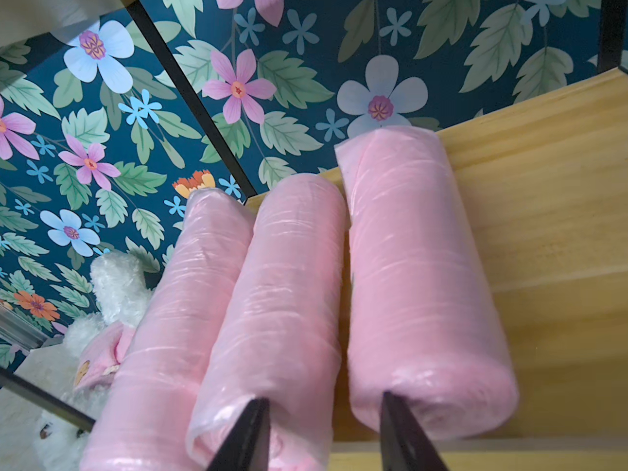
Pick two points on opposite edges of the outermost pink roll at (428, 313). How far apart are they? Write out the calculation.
Physical size ≈ 12.7 cm
Edges: (418, 128), (436, 439)
Size in the image = √((436 - 418)² + (439 - 128)²) = 312 px
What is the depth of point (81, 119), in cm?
38.8
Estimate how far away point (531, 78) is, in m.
0.299
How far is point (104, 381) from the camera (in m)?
0.350
